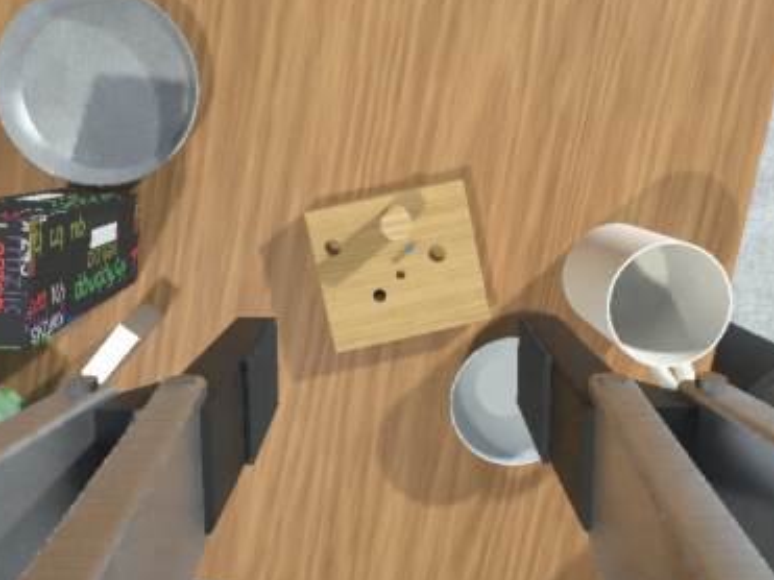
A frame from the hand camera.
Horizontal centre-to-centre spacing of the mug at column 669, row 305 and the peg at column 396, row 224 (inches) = 6.1
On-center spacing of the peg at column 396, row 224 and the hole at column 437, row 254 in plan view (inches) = 1.4
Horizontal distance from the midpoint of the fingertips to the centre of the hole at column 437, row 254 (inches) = 1.8
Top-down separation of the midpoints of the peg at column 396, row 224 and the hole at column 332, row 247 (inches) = 1.7
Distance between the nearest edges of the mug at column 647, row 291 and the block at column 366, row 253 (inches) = 2.2
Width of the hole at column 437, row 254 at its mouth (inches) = 0.4
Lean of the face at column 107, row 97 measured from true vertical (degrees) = 90
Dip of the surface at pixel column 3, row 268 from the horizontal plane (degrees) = 0
